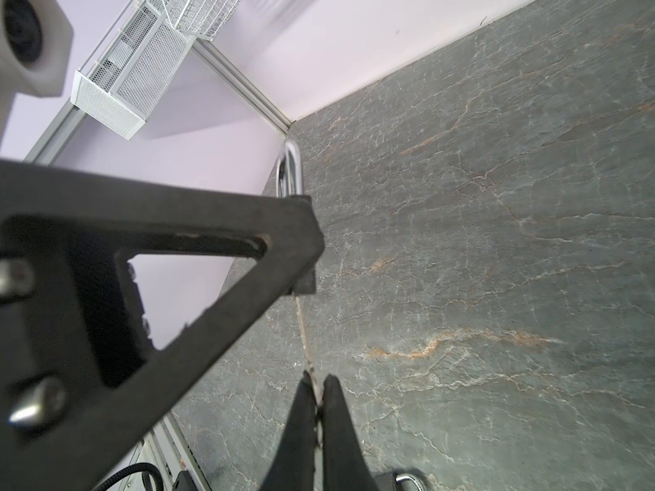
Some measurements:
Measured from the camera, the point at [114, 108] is 17.2 inches away.
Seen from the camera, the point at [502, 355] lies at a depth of 9.4 inches.
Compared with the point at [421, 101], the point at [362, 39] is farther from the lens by 3.4 inches.
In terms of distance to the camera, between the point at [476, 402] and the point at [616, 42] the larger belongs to the point at [616, 42].
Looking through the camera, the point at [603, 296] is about 8.3 inches away.
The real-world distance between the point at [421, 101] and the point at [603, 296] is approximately 13.2 inches.
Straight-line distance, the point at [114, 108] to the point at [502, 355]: 24.2 inches.
